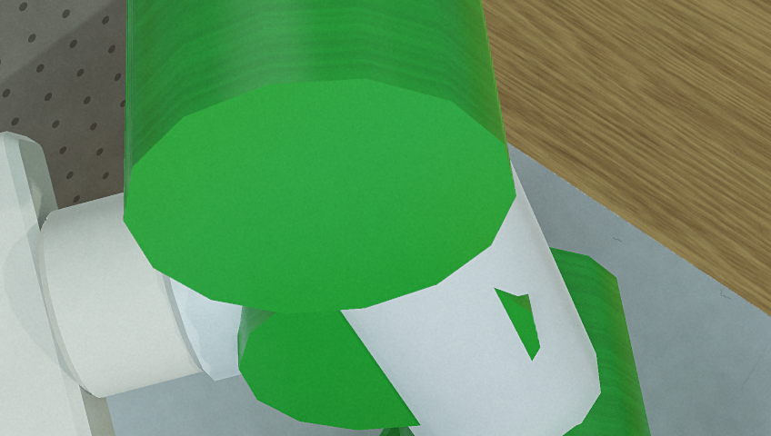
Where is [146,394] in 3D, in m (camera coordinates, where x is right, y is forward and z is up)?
(-0.118, 0.736, -0.088)

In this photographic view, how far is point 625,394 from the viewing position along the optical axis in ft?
1.92

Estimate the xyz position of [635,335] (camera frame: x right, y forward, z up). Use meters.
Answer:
(0.128, 0.757, -0.060)

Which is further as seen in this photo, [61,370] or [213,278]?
[61,370]

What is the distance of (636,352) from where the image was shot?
75.1 centimetres

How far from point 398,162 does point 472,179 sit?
0.02m

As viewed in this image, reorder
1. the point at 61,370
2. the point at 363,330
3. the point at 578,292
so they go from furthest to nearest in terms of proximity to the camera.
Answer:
the point at 578,292 > the point at 61,370 > the point at 363,330

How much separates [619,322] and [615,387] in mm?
40

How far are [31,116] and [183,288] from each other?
57.2 cm

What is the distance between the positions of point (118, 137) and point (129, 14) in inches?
28.68

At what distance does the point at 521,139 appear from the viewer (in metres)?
1.69

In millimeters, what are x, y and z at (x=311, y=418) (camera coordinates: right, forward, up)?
(-27, 532, -72)

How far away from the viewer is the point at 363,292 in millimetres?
422

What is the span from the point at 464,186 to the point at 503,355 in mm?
128

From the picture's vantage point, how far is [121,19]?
1052 millimetres

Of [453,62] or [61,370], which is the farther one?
[61,370]

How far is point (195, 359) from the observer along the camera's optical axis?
52.0cm

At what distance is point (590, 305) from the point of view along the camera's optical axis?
60.1cm

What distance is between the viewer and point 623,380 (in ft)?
1.94

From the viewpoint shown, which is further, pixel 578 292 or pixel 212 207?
pixel 578 292

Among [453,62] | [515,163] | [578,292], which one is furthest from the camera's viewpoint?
[515,163]

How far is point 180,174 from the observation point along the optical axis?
1.216ft

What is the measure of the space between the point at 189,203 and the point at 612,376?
0.26 meters
